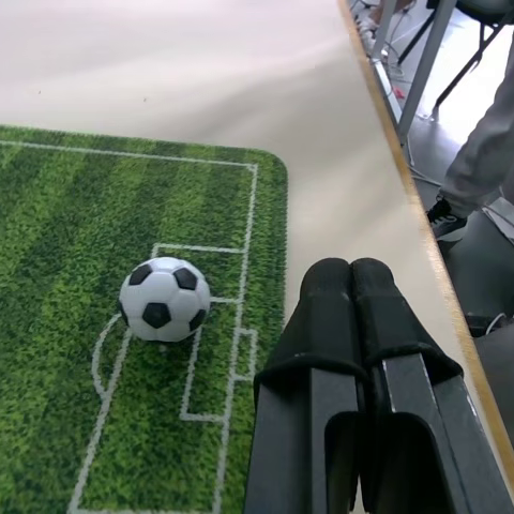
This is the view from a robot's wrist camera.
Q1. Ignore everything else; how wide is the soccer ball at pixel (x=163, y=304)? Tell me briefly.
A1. About 2.4 cm, judging by the image.

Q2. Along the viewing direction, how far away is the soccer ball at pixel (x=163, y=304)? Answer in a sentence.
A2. The soccer ball at pixel (x=163, y=304) sits about 11.3 cm away.

